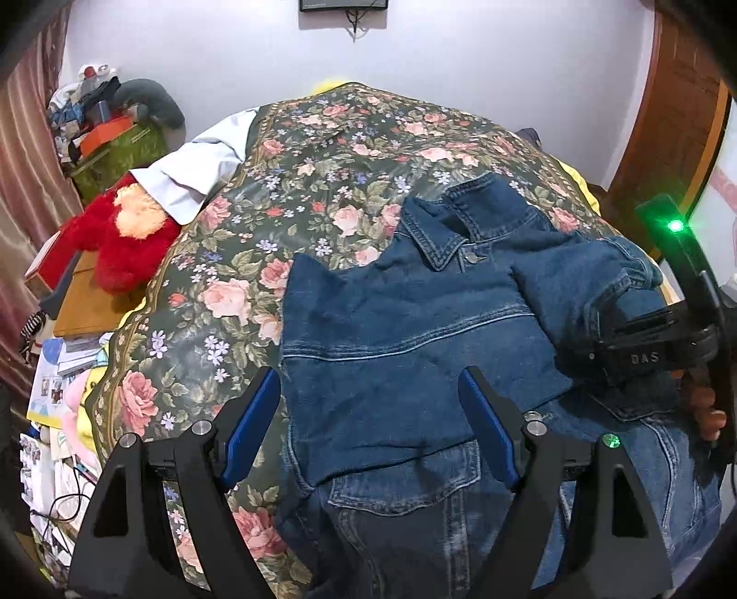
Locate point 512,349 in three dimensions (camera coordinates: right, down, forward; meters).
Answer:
(0.125, 0.045, 0.221)

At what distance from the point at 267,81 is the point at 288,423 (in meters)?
1.543

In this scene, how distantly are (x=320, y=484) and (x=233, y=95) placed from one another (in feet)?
5.397

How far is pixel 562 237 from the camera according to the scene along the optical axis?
309mm

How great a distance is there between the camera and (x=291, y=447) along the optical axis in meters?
0.202

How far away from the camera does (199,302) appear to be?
25.1 cm

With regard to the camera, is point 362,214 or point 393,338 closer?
point 393,338

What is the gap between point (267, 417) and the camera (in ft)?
0.303

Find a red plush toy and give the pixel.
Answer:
(124, 240)

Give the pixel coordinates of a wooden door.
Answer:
(667, 120)

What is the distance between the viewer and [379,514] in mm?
146

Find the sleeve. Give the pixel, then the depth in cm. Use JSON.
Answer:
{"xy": [589, 272], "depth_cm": 23.6}

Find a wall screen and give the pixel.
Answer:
(343, 4)

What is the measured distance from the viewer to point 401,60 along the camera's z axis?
105.5 centimetres

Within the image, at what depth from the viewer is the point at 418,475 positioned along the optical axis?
0.576 ft

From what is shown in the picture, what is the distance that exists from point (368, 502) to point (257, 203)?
15.44 inches

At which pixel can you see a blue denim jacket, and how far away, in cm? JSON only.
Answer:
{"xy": [406, 332], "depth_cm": 27.0}

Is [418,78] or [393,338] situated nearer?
[393,338]

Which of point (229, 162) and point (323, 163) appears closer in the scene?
point (323, 163)

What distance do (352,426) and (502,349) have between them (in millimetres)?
145

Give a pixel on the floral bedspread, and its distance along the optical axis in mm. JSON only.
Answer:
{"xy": [286, 194], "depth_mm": 396}

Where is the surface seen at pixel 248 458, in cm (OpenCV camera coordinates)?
(-3.8, 5.1, 7.2)

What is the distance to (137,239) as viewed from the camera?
342 millimetres
